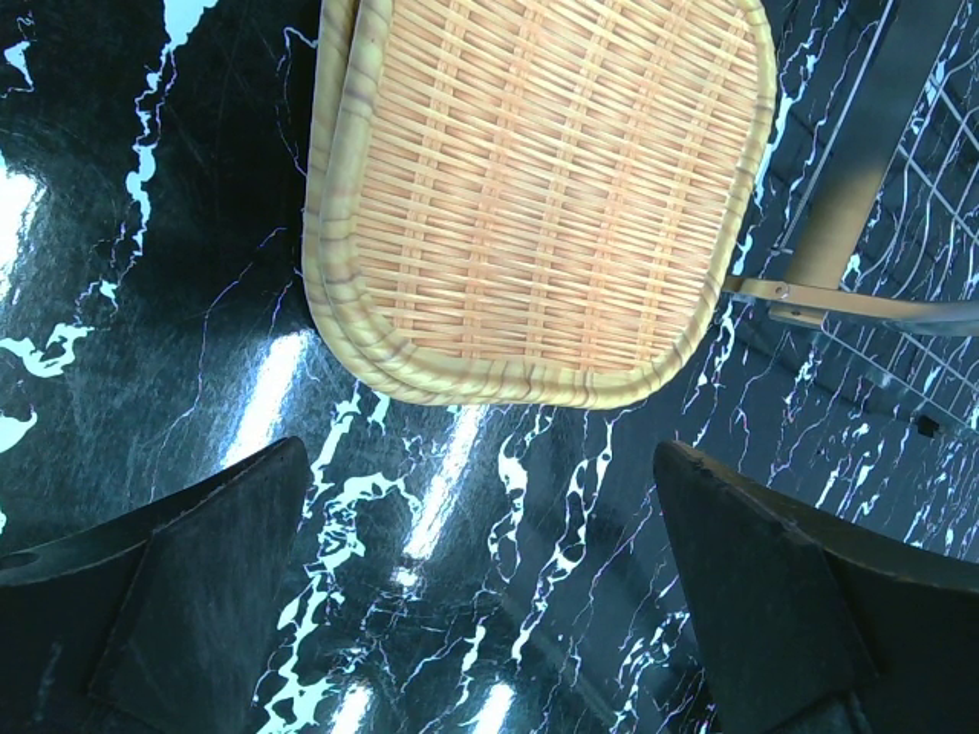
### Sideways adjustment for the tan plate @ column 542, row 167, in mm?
22 mm to the right, roughly.

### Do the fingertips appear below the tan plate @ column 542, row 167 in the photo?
Yes.

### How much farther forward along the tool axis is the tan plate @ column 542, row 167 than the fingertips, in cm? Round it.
Still 15 cm.

